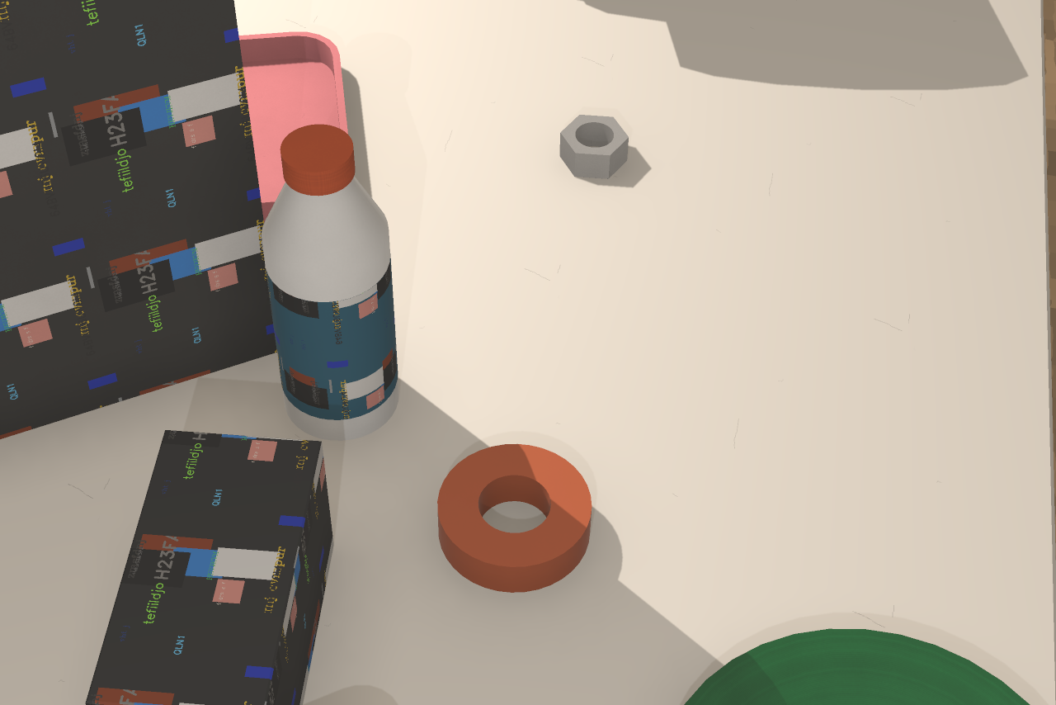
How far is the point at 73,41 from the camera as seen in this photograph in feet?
2.207

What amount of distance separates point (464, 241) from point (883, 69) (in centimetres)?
28.1

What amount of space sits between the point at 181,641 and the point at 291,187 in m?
0.191

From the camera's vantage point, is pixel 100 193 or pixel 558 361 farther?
pixel 558 361

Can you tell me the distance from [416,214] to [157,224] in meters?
0.189

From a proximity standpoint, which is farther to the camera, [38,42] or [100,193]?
[100,193]

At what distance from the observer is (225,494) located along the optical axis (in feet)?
2.272

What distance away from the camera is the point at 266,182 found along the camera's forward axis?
924 millimetres

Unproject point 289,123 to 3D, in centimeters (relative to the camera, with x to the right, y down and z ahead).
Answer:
(-13.2, -12.7, 95.6)

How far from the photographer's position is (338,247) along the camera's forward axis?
72.4 centimetres

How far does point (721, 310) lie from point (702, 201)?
0.081m

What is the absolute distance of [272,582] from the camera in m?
0.664

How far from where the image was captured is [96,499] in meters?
0.782

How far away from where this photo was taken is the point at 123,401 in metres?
0.822

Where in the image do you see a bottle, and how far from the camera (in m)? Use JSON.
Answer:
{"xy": [331, 290], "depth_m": 0.734}

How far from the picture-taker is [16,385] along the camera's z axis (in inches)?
30.90

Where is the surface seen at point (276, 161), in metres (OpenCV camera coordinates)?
(-0.136, -0.103, 0.935)

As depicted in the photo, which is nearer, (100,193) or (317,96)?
(100,193)
